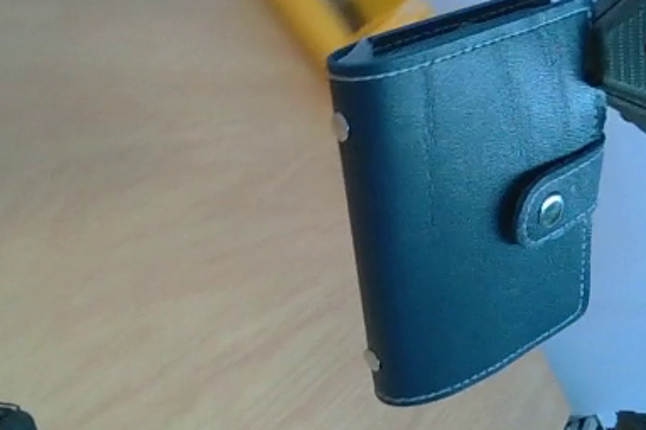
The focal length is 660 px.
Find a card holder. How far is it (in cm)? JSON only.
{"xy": [473, 120], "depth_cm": 16.4}
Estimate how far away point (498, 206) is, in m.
0.17
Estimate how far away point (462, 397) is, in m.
0.57
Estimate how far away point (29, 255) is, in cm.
30.6
